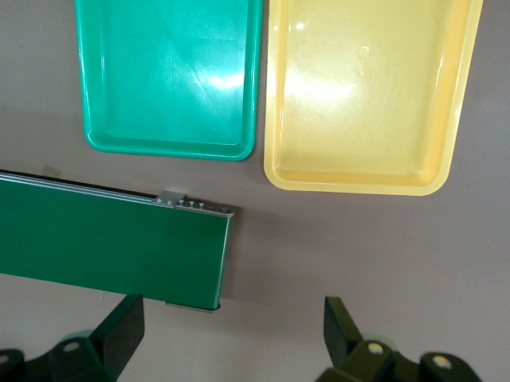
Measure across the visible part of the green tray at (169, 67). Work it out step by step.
Real size ≈ 25.1 cm
Edges: (81, 80), (257, 80)
Apparent size = 257 - 81 = 176 px
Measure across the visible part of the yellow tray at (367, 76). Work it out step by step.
Real size ≈ 26.3 cm
Edges: (266, 91), (462, 98)
Apparent size = √((462 - 266)² + (98 - 91)²) = 196 px
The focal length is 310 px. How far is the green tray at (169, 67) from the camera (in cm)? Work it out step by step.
Distance = focal length × real size / apparent size = 310 × 25.1 / 176 = 44.2 cm
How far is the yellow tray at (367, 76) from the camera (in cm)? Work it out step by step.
Distance = focal length × real size / apparent size = 310 × 26.3 / 196 = 41.6 cm
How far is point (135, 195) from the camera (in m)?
0.45
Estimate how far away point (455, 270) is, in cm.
50.2
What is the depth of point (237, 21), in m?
0.43
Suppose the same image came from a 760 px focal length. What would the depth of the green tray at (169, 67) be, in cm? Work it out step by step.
Distance = focal length × real size / apparent size = 760 × 25.1 / 176 = 108.4 cm
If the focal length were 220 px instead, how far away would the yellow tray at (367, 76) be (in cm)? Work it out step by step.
Distance = focal length × real size / apparent size = 220 × 26.3 / 196 = 29.5 cm
